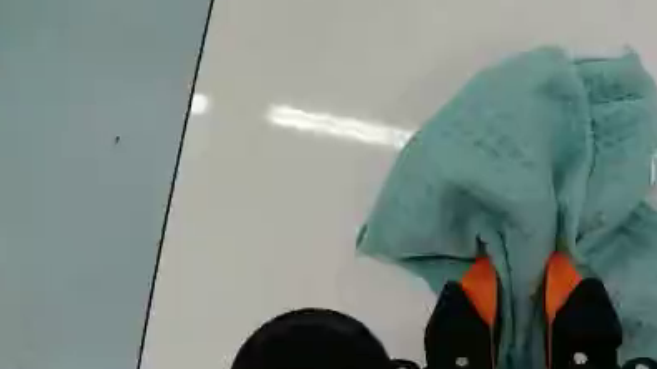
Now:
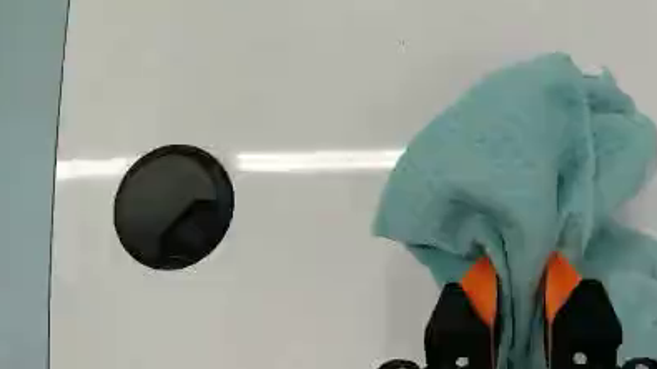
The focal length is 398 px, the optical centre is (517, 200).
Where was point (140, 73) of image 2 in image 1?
[290, 194]
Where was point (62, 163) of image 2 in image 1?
[162, 296]
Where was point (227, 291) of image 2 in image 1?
out of view
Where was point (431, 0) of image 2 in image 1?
out of view
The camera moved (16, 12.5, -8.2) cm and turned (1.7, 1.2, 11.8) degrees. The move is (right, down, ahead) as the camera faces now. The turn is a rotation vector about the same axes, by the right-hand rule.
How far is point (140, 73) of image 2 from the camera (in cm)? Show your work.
Same point in image 1: (290, 194)
Lens distortion: too large to triangulate
Estimated depth ~ 29.6 cm
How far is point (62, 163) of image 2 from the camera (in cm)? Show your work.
Same point in image 1: (162, 296)
Lens distortion: too large to triangulate
Estimated depth ~ 29.0 cm
